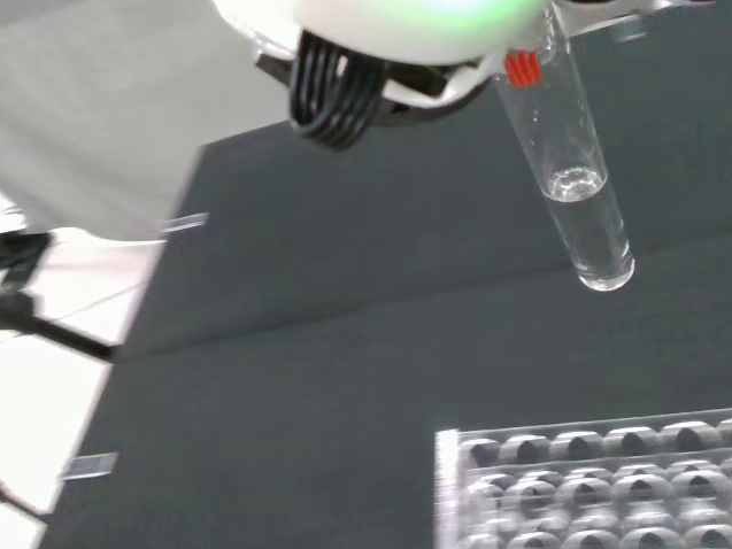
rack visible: Yes
